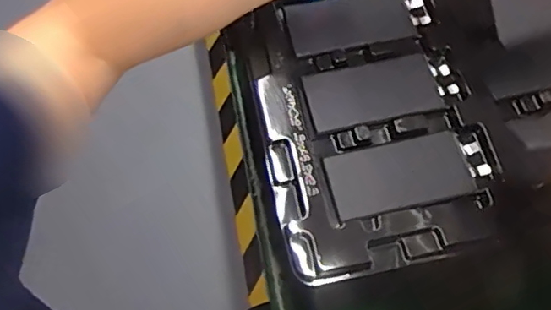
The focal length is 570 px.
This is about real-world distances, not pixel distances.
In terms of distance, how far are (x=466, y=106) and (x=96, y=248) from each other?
0.652 meters

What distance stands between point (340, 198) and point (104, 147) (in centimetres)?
54.7

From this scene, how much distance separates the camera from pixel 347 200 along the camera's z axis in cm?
33.9

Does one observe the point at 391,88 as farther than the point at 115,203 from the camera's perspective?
No

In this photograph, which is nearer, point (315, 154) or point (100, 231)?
point (315, 154)

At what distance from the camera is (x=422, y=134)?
0.354 meters

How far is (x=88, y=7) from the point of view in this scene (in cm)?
34.8

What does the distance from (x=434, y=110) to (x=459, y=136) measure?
0.074ft

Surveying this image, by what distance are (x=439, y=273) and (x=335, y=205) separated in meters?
0.131

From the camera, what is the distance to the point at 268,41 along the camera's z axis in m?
0.381

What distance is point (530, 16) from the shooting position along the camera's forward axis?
1.094ft

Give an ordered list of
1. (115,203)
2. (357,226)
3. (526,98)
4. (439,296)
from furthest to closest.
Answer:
(115,203)
(439,296)
(526,98)
(357,226)

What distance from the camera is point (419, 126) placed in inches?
14.01

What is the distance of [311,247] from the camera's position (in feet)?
1.056

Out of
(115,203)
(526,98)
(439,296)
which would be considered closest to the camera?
(526,98)

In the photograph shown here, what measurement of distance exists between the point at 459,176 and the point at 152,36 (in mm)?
209

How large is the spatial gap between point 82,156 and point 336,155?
54.4 centimetres

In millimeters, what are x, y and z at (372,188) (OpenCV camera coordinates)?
(58, 20, 342)

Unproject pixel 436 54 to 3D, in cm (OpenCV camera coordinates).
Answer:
(10.8, -6.8, 38.3)

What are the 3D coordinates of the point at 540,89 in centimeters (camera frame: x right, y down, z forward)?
(17.0, -4.2, 36.5)

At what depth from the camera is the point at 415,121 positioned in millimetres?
357

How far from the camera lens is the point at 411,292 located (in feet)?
1.388
